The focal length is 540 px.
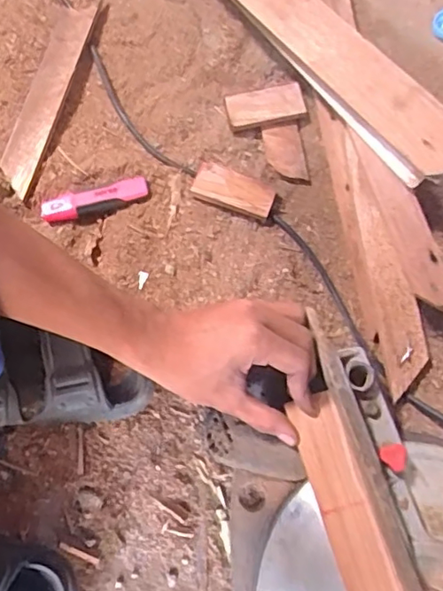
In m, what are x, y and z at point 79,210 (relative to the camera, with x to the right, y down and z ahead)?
(-0.138, -0.083, 0.522)

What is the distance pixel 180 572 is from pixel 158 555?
0.022 m

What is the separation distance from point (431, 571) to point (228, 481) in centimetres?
15.8

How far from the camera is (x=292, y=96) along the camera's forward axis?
21.25 inches

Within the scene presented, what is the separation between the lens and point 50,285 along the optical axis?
35.7 cm

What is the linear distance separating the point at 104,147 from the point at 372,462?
0.388 meters

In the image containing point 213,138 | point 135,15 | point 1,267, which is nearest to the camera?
point 1,267

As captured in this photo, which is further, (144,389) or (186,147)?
(186,147)

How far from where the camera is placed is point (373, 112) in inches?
18.13

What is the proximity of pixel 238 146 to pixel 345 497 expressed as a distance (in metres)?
0.333

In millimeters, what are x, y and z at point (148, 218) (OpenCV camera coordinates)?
(-71, -75, 526)

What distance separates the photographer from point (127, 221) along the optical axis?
0.526 meters

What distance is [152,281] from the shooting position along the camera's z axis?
0.506 m

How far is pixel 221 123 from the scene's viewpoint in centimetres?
54.8

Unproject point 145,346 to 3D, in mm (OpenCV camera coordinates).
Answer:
(-53, 35, 379)

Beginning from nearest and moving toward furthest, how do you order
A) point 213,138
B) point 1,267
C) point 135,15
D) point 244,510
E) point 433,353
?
point 1,267 < point 244,510 < point 433,353 < point 213,138 < point 135,15

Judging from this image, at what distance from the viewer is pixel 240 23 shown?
1.906 feet

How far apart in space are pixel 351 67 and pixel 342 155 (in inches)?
3.08

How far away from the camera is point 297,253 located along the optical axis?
506 millimetres

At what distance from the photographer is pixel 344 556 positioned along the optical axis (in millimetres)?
392

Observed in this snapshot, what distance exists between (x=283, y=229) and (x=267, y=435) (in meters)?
0.195

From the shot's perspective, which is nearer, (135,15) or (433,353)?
(433,353)
